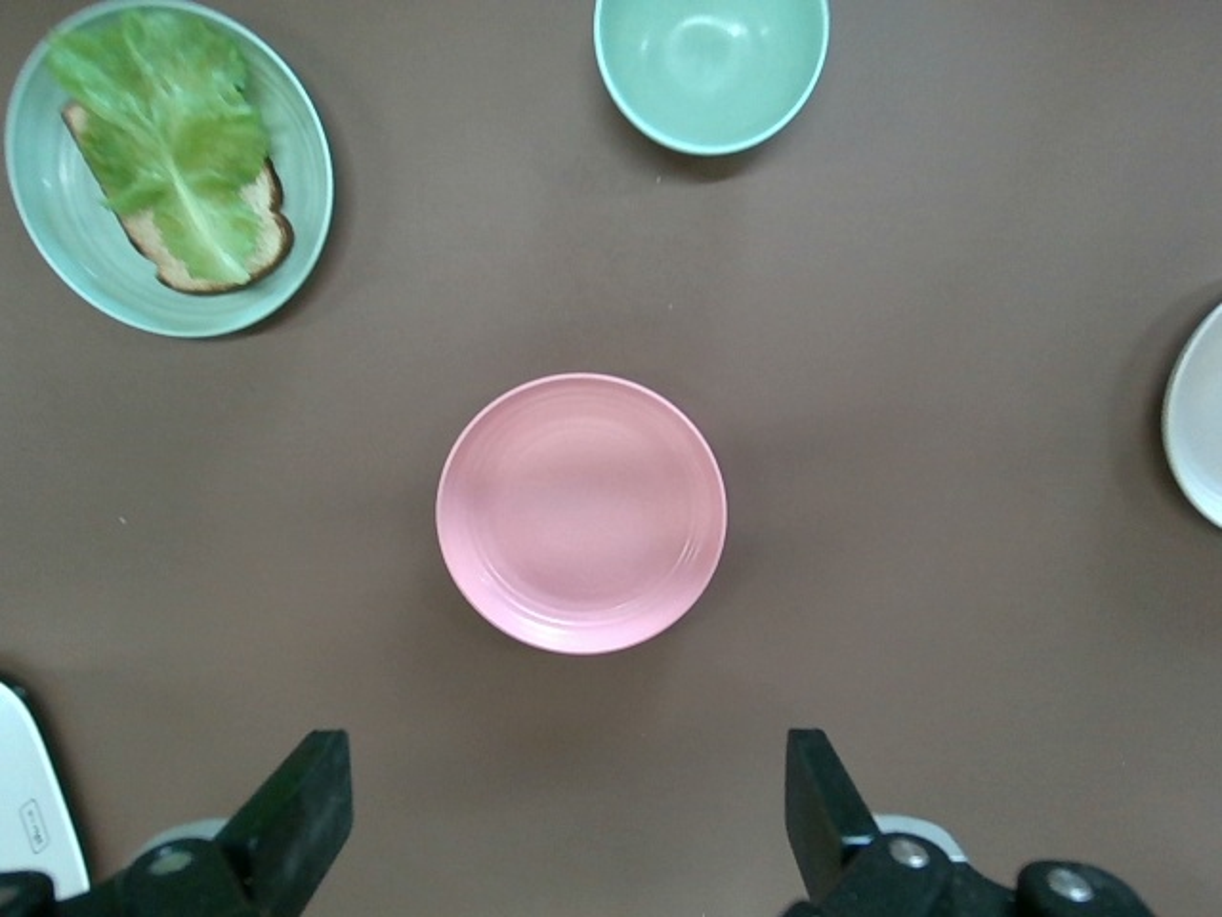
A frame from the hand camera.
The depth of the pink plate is 52.6 centimetres.
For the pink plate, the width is 19.9 centimetres.
